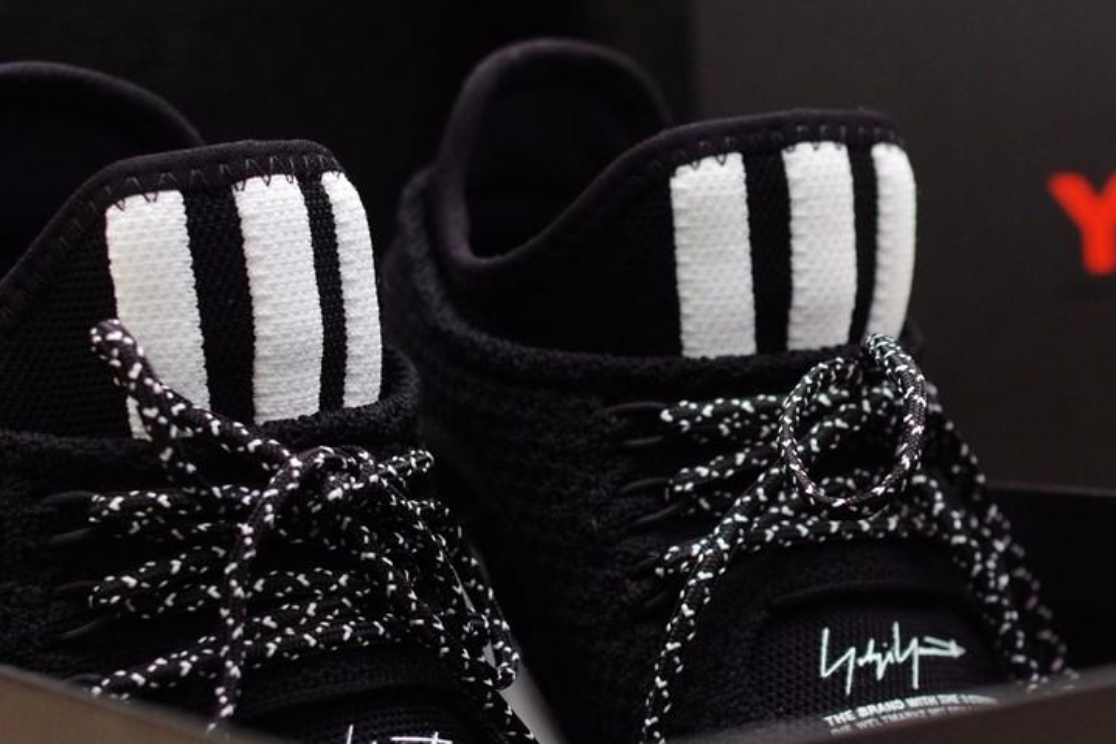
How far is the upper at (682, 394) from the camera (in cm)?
55.5
